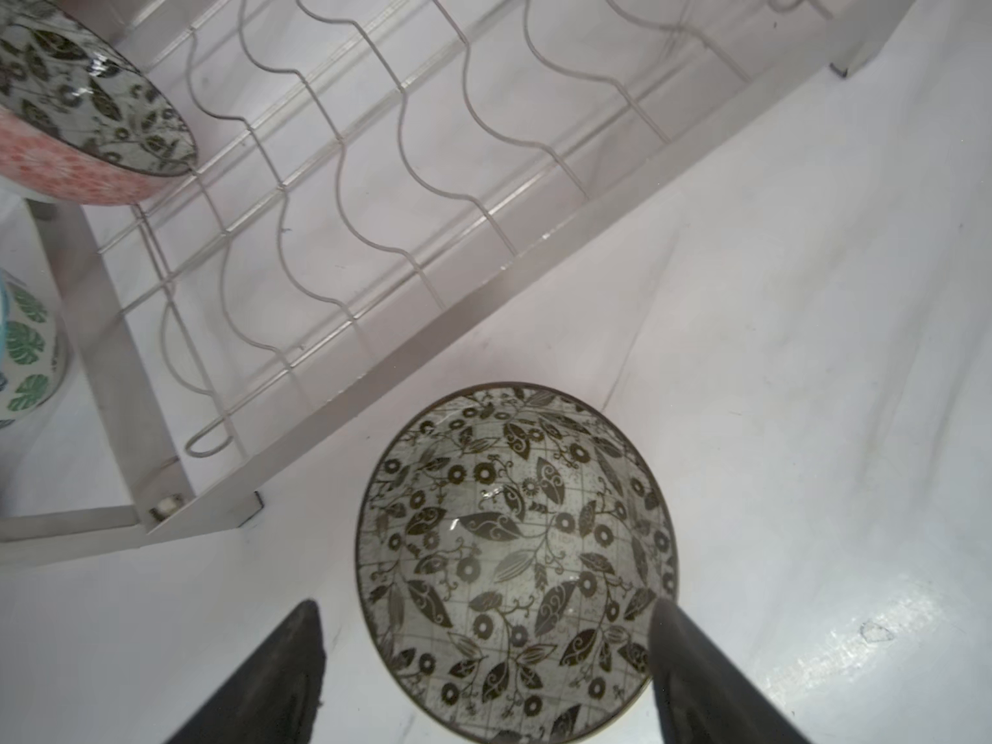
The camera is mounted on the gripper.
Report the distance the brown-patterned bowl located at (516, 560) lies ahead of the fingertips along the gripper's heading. 7.3 cm ahead.
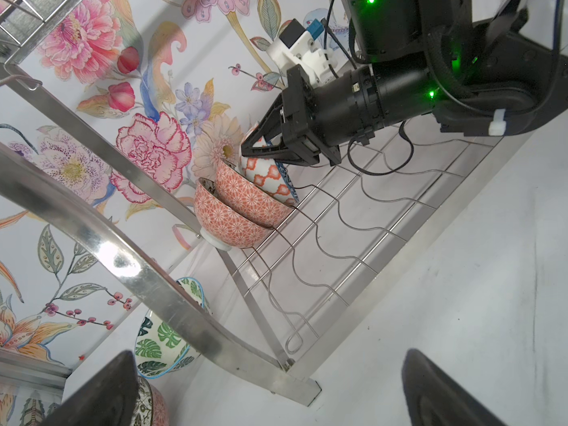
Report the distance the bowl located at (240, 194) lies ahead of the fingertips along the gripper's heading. 22.6 cm ahead.
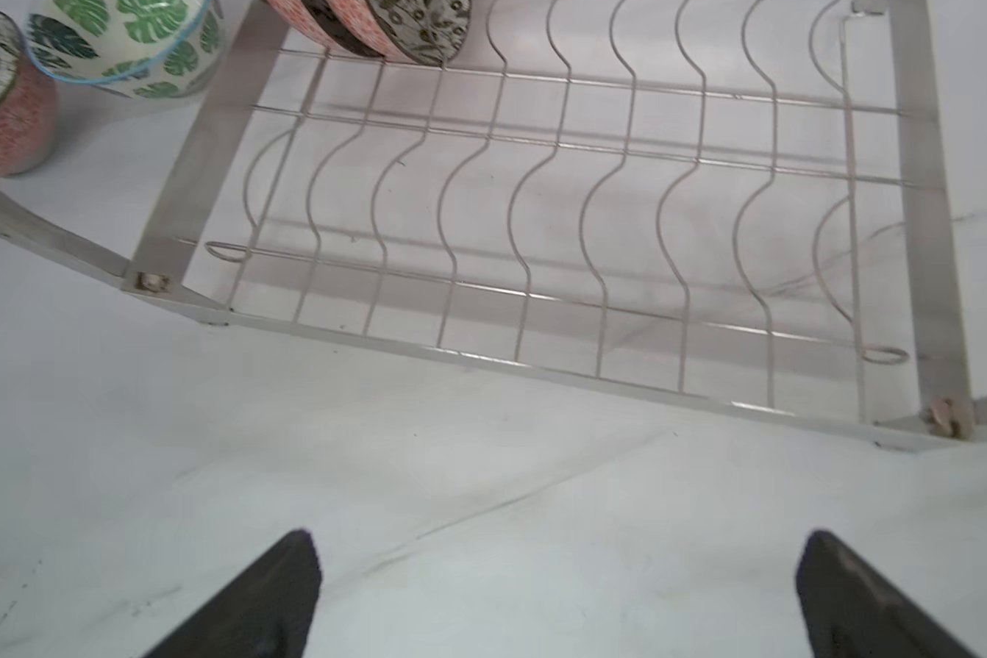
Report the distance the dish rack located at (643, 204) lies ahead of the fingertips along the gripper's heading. 21.2 cm ahead.
